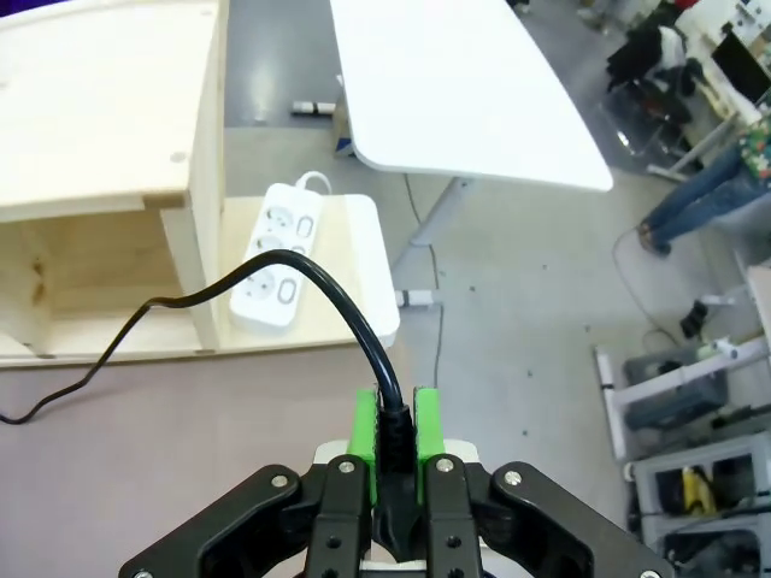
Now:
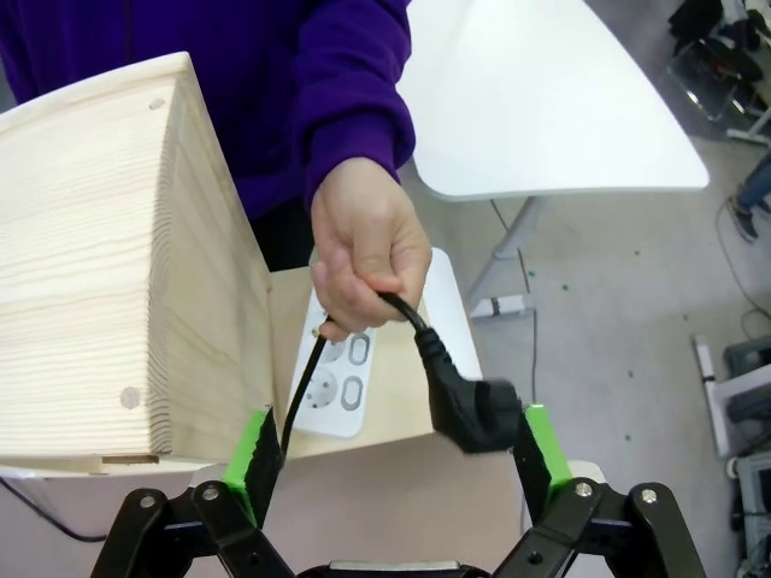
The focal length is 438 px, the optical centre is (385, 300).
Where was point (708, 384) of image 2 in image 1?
[607, 391]
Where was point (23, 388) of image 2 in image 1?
[83, 153]
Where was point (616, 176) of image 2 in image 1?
[526, 170]
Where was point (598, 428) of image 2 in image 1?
[496, 420]
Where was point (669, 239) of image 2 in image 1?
[577, 256]
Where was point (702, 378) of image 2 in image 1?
[601, 386]
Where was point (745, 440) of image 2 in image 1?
[642, 447]
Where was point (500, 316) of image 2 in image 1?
[410, 307]
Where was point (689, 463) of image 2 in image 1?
[586, 462]
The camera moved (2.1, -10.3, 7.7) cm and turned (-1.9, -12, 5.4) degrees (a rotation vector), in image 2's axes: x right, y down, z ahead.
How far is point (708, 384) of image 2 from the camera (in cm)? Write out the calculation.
Same point in image 1: (607, 391)
Lens distortion: too large to triangulate
Estimated depth ≈ 137.6 cm
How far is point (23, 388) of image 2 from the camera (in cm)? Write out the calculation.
Same point in image 1: (83, 153)
Lens distortion: too large to triangulate
Estimated depth ≈ 12.7 cm
